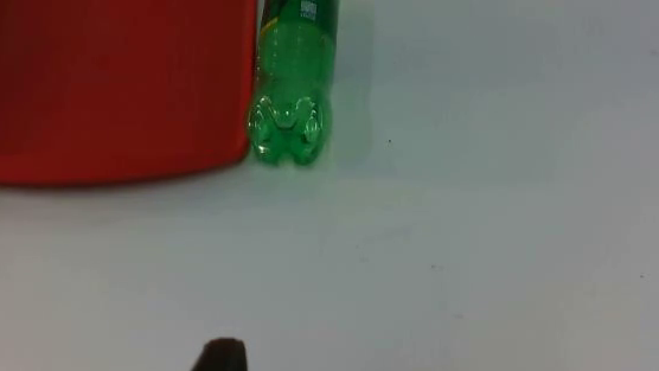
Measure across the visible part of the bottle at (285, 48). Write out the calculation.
Physical size ≈ 5.6 cm
Endpoints: (259, 45), (333, 54)
Size in pixels = √((333 − 259)² + (54 − 45)²) = 75 px
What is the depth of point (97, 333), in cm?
43.7
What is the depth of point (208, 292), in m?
0.452
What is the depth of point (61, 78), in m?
0.588
